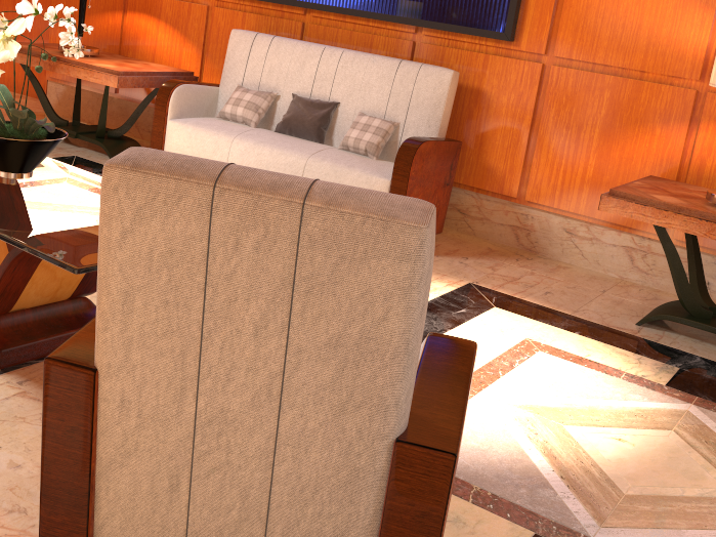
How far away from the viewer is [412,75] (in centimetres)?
498

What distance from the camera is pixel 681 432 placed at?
3142mm

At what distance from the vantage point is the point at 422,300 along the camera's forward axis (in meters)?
1.43

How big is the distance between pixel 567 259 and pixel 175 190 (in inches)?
154

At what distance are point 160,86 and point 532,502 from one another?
397 centimetres

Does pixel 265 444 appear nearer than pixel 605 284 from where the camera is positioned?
Yes

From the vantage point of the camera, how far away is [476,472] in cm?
265

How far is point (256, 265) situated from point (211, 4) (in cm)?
496

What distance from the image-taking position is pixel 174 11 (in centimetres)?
614

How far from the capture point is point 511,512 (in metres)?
2.48

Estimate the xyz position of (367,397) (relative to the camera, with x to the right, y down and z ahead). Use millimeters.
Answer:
(14, 205, 1487)

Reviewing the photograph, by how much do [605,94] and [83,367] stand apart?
3759 millimetres

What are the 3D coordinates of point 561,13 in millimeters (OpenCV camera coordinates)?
(1080, -1347, 4759)

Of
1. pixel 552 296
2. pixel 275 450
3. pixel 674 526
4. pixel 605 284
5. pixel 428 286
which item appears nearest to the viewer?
pixel 428 286

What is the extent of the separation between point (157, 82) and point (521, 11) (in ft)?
7.52

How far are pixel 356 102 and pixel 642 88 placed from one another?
1543mm

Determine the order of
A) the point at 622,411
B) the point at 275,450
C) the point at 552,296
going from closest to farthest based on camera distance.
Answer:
1. the point at 275,450
2. the point at 622,411
3. the point at 552,296

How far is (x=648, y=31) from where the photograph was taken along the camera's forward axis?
4550 mm

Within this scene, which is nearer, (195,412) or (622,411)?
(195,412)

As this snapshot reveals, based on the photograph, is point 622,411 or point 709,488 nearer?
point 709,488

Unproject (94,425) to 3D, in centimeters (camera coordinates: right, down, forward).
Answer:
(-47, 28, 163)

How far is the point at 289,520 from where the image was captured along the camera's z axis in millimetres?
1617

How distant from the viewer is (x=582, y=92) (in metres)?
4.78
